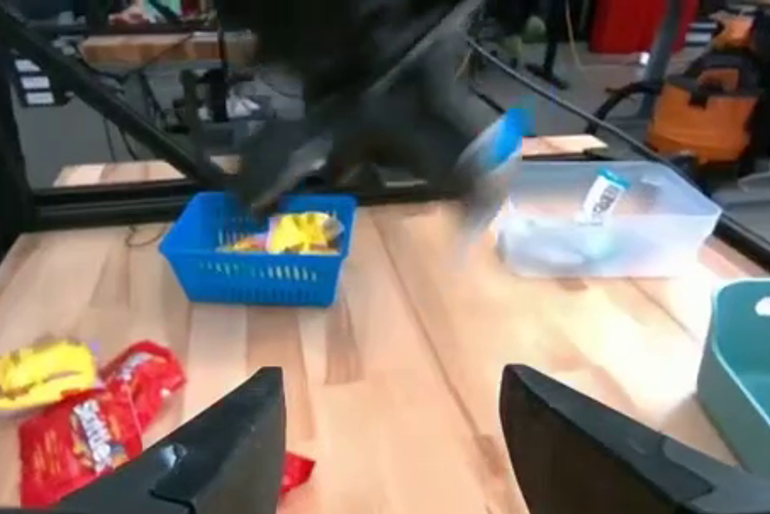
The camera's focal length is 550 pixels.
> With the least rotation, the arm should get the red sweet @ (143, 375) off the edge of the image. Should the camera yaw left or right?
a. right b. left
a
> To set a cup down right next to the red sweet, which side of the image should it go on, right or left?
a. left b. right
a
